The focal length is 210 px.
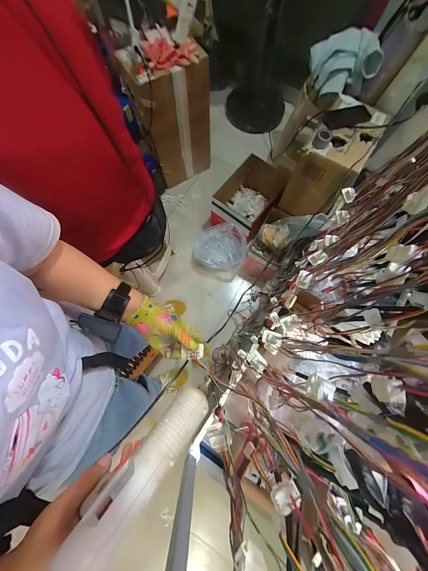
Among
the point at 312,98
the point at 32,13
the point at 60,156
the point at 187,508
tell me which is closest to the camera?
the point at 32,13

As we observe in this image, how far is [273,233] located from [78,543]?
1064mm

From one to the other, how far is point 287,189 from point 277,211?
117mm

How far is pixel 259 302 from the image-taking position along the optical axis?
3.929ft

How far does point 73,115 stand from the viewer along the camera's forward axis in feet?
1.264

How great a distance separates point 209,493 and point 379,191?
133.6 cm

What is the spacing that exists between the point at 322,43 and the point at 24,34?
159.5 cm

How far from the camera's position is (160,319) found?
0.381m

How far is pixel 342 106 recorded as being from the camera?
0.874 meters

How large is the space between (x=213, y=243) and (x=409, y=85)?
1.072 m

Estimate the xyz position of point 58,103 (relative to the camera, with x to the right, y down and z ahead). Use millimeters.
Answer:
(-269, -316, 369)

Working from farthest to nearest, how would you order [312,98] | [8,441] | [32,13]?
[312,98] > [32,13] > [8,441]

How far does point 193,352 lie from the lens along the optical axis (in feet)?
1.284

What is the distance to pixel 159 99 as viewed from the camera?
0.897 metres

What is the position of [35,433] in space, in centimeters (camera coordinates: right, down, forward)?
(-19.7, 16.3, 23.5)

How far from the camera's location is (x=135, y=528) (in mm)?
914

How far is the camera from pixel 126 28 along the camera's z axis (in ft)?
4.196

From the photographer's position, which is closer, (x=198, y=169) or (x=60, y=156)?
(x=60, y=156)

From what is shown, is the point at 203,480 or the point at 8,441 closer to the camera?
the point at 8,441

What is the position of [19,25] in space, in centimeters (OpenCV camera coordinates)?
(-26.4, -35.2, 28.9)

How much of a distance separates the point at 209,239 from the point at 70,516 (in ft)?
3.531

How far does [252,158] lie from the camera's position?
1.122m

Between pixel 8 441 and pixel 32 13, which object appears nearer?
pixel 8 441
